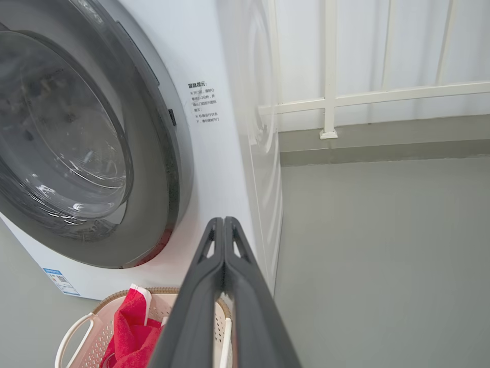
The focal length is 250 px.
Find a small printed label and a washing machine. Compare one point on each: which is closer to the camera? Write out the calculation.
Small printed label: at (202, 92), depth ~ 30.4 cm
Washing machine: at (130, 75), depth ~ 27.3 cm
Compare the depths: 27.3 < 30.4
Answer: washing machine
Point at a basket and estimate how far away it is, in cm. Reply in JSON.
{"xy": [91, 349], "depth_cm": 50.8}
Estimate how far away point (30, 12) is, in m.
0.280
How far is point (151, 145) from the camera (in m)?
0.318
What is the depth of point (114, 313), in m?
0.557
